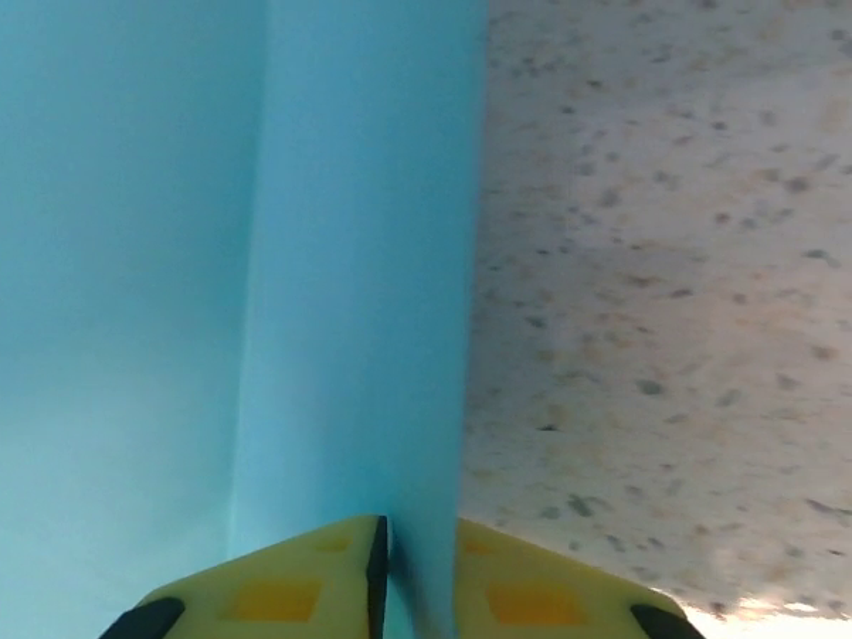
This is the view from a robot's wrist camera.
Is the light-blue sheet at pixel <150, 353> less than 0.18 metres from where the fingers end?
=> yes
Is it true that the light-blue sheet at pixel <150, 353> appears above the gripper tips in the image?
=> yes
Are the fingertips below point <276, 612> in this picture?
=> no
